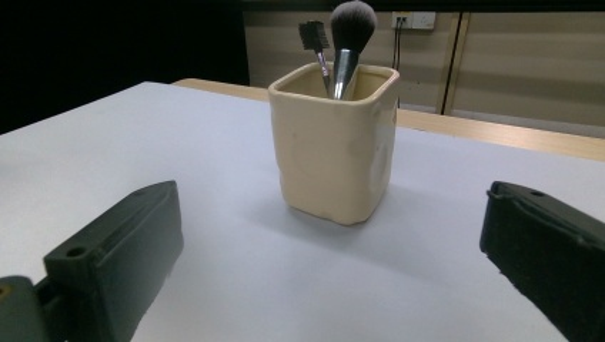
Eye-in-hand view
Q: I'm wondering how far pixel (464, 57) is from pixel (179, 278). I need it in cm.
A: 140.1
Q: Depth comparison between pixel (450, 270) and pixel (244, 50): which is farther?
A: pixel (244, 50)
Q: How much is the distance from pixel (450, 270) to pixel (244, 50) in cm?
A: 137.9
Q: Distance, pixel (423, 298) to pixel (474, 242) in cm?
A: 6.7
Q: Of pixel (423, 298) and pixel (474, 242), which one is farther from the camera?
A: pixel (474, 242)
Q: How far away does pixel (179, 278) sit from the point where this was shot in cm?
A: 22.3
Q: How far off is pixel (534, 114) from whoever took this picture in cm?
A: 124.4
